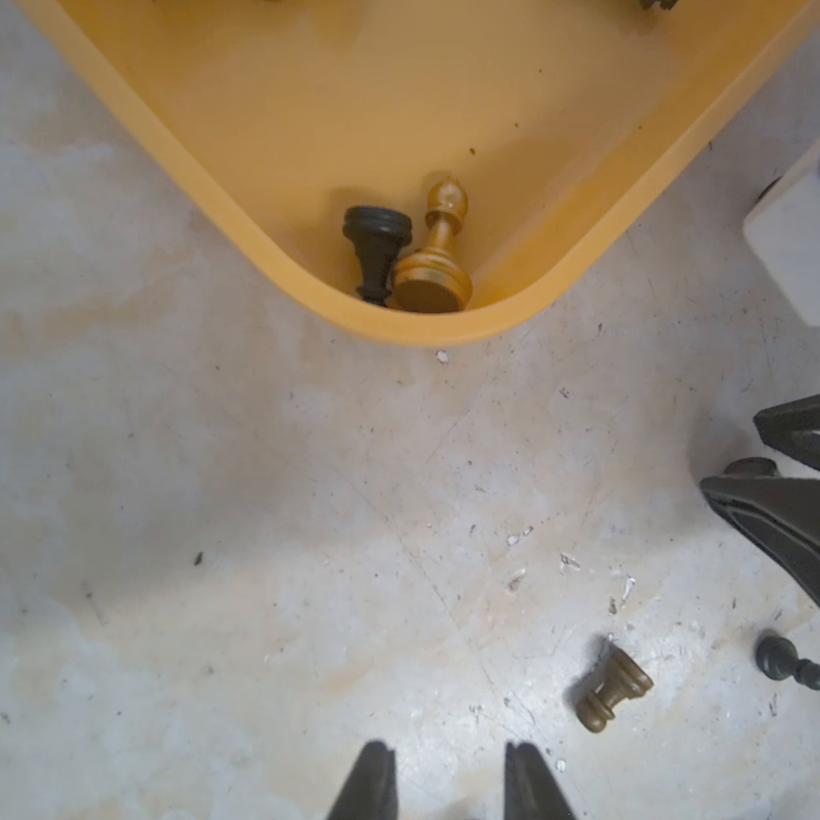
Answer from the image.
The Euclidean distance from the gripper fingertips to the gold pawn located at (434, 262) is 12 cm.
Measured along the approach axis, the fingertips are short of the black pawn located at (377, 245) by 10 cm.
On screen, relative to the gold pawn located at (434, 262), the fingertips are lower.
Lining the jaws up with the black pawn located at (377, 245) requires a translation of 2 cm left and 7 cm up.
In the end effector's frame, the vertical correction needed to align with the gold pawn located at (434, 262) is 6 cm up.
